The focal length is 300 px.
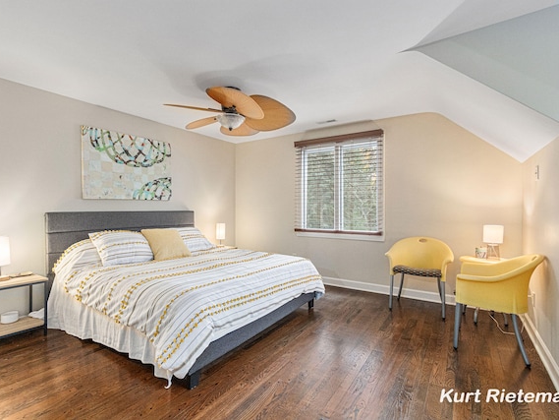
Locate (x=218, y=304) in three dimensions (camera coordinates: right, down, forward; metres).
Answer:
(-0.47, 0.72, 2.25)

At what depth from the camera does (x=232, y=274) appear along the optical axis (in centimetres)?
275

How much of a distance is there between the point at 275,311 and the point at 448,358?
5.03 ft

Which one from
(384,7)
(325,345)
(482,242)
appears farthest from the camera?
(482,242)

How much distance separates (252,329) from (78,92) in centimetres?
318

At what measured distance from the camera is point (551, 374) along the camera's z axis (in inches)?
89.0

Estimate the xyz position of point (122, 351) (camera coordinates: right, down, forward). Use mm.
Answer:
(-1309, 1177, 2415)

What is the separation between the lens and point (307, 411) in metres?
1.87

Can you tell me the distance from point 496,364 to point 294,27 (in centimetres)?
303

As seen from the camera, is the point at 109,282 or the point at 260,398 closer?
the point at 260,398

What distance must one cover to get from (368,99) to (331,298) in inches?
104

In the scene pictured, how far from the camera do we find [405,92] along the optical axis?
10.9 ft

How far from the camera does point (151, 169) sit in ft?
13.9

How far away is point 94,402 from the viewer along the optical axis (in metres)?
1.87

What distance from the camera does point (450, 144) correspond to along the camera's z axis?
3914mm

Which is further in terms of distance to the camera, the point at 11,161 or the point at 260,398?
the point at 11,161

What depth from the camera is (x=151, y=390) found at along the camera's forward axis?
202 centimetres

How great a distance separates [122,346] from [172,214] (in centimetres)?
235

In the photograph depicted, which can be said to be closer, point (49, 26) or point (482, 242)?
point (49, 26)

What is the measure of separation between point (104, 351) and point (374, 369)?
90.4 inches

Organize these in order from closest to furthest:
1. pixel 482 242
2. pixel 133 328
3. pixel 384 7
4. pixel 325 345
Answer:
1. pixel 384 7
2. pixel 133 328
3. pixel 325 345
4. pixel 482 242

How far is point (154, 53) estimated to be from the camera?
2.42m

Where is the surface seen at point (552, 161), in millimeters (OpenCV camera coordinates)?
(2096, -369, 2366)
